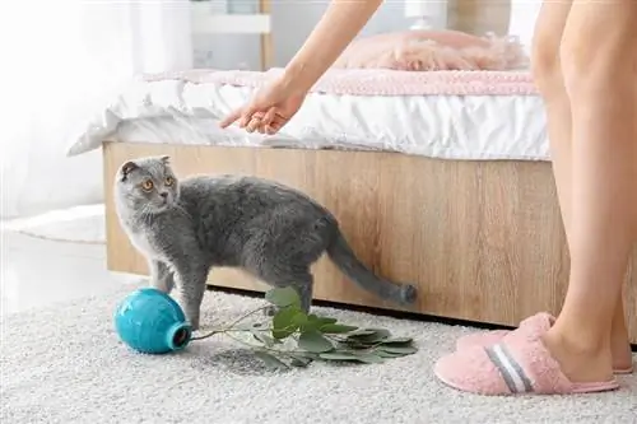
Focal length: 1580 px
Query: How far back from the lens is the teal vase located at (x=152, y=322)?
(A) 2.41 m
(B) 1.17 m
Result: (A) 2.41 m
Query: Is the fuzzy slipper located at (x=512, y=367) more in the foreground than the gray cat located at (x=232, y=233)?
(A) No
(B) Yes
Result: (B) Yes
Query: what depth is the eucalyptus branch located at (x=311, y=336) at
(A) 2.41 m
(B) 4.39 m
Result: (A) 2.41 m
